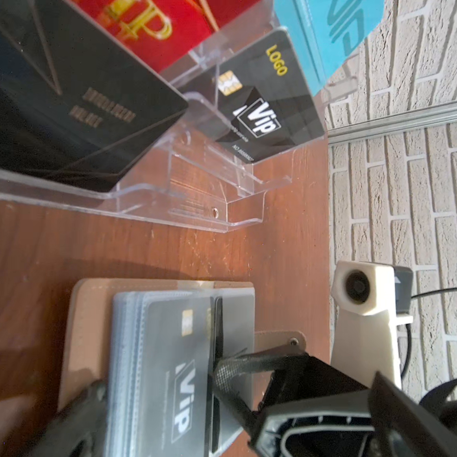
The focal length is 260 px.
In which horizontal direction in the image must the card holder near (86, 320) be moved to line up with the gripper?
=> right
What horizontal direction in the frame should the grey VIP card near (180, 361) be shifted so that it lines up with the gripper?
=> right
For the gripper to back away from the card holder near (86, 320), is the correct image-space direction up or down?
=> down
If the gripper moves 4 centimetres straight forward, do its fingertips undershoot the position level with the grey VIP card near (180, 361)?
=> no
